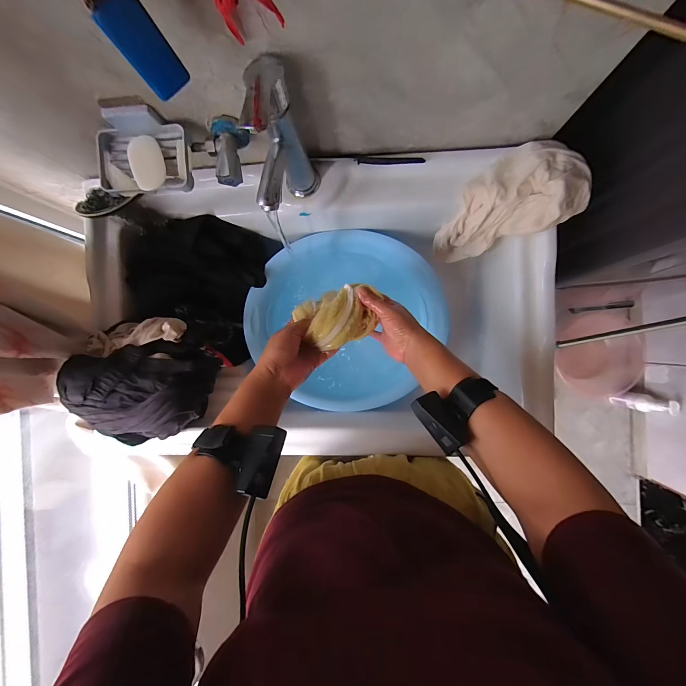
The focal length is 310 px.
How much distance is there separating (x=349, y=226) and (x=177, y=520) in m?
0.52

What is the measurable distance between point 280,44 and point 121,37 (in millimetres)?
155

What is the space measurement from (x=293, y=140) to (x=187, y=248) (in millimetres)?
292

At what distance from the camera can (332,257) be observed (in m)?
0.63

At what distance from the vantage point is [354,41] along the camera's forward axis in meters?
0.32

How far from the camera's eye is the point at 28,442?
773mm

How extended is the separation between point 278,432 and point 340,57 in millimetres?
415

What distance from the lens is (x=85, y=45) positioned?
12.70 inches

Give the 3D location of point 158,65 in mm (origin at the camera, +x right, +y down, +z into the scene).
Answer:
(-158, -238, 264)

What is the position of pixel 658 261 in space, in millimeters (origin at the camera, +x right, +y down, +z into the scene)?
(989, -254, 963)

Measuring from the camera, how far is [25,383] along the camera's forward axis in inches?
18.22

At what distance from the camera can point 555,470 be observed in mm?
286

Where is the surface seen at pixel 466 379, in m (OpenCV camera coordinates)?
(0.151, 0.044, 0.377)

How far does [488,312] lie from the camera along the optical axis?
1.997 feet

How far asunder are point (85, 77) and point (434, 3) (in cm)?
38.8

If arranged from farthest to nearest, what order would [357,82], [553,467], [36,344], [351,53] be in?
[36,344], [357,82], [351,53], [553,467]

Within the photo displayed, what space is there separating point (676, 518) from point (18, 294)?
206.4cm

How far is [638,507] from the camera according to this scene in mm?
1219

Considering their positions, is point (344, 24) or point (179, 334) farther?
point (179, 334)

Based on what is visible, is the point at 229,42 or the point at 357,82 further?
the point at 357,82

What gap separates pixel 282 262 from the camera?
2.014 feet

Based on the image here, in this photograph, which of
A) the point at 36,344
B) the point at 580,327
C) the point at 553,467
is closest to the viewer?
the point at 553,467
